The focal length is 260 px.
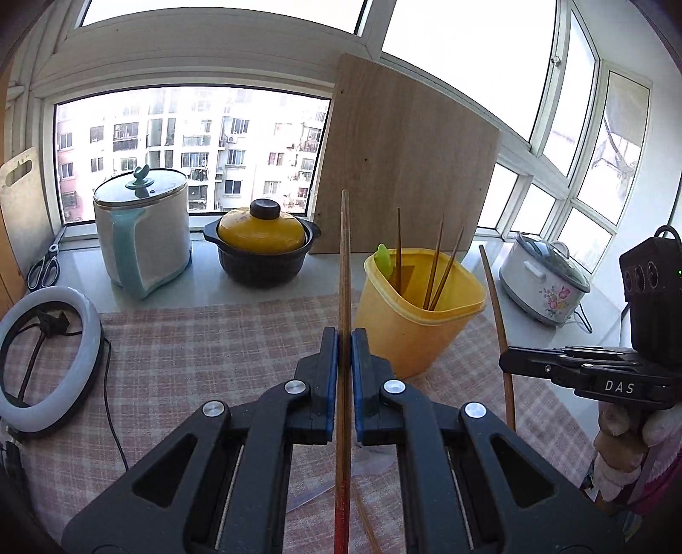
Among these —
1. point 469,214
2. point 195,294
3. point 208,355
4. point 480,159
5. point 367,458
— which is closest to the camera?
point 367,458

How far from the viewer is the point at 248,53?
311 millimetres

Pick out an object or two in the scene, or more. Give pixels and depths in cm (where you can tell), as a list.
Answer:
- wooden board (405,171): 53.8 cm
- chopstick (344,273)
- green spoon (384,258): 29.9 cm
- yellow tub (420,315): 22.8 cm
- white pot (143,239): 27.0 cm
- yellow-lidded casserole (262,247): 36.9 cm

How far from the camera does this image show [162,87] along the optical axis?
1.030 ft

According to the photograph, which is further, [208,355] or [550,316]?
[550,316]

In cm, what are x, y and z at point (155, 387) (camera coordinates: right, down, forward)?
(-21.1, 13.3, 21.8)

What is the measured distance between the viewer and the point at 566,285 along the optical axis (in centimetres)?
44.6

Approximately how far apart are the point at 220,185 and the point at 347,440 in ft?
1.814

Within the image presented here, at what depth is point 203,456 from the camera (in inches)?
1.87

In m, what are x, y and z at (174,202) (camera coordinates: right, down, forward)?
(-0.239, -0.095, 0.311)

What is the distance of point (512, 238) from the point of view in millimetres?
1129

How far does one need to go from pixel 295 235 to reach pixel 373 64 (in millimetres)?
363

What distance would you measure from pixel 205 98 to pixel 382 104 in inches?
13.82

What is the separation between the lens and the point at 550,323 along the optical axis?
19.77 inches

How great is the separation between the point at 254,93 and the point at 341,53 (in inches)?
7.43

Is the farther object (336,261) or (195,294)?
(336,261)

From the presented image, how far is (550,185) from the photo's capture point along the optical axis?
3.271 feet

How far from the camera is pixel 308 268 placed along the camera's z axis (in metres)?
0.493
